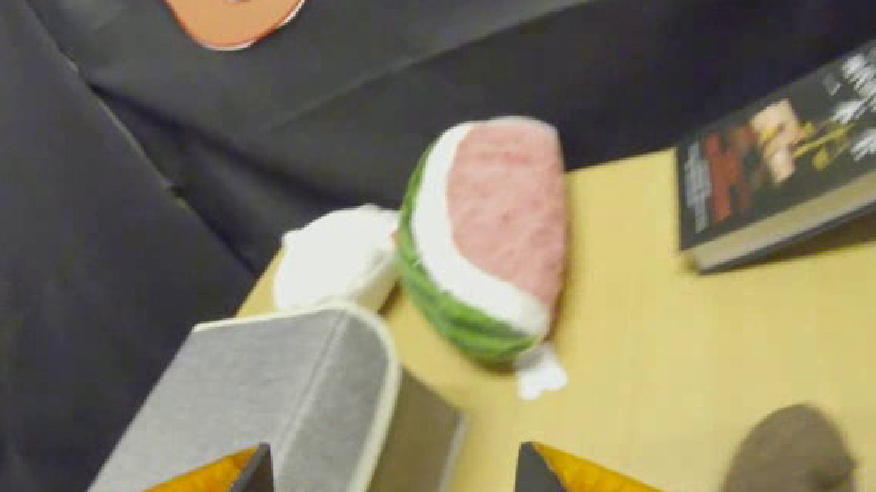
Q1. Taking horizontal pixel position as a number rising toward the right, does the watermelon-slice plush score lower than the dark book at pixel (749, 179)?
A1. yes

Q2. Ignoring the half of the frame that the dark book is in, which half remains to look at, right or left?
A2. left

